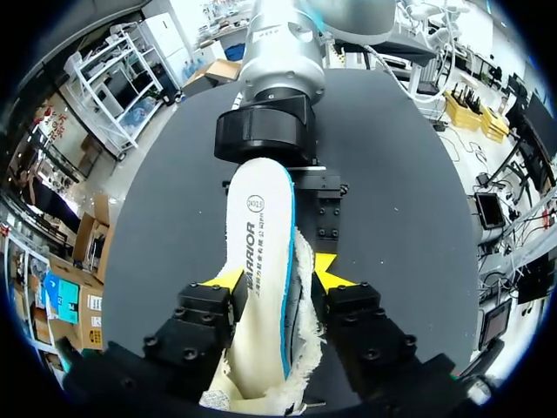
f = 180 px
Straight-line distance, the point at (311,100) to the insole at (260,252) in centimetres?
16.0 cm
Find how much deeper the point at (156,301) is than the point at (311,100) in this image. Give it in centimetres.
3.1 cm
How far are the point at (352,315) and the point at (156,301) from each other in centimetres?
27.8 cm
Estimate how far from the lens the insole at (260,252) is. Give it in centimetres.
12.4 cm
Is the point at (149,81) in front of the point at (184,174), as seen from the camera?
Nope
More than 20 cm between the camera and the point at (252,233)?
Nope
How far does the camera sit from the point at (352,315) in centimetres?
6.7 cm
